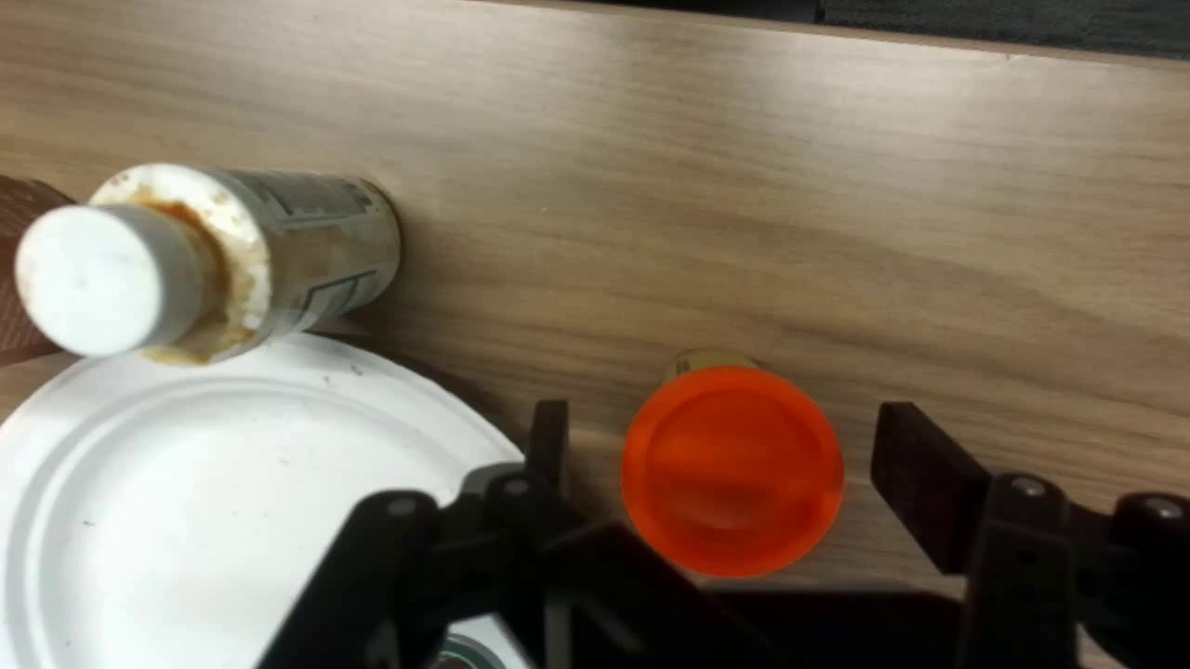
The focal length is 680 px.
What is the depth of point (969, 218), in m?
0.192
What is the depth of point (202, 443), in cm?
22.6
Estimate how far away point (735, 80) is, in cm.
19.0
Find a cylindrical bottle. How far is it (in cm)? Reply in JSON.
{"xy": [208, 258], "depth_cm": 13.0}
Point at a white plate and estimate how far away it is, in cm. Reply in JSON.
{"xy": [188, 475], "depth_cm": 23.0}
